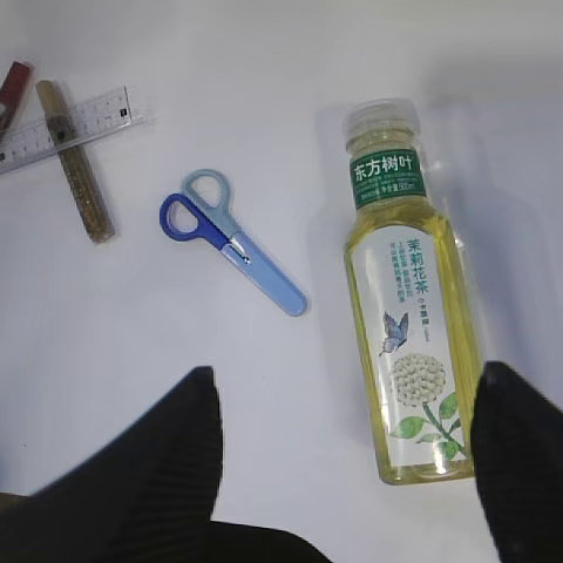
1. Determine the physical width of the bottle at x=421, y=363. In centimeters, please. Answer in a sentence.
The bottle at x=421, y=363 is approximately 6.0 cm in width.
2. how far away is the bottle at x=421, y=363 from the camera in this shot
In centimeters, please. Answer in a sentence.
The image puts the bottle at x=421, y=363 at a depth of 28.3 cm.
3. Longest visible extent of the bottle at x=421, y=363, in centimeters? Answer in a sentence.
Taking its longest dimension, the bottle at x=421, y=363 measures about 20.2 cm.
